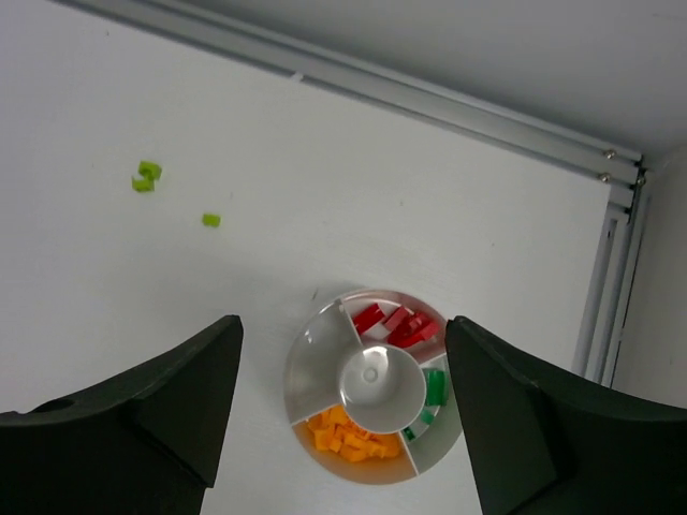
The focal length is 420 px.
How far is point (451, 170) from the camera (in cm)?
45.0
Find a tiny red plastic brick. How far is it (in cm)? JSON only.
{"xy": [402, 313], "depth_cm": 37.3}
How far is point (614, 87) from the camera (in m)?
0.40
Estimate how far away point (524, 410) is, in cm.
8.4
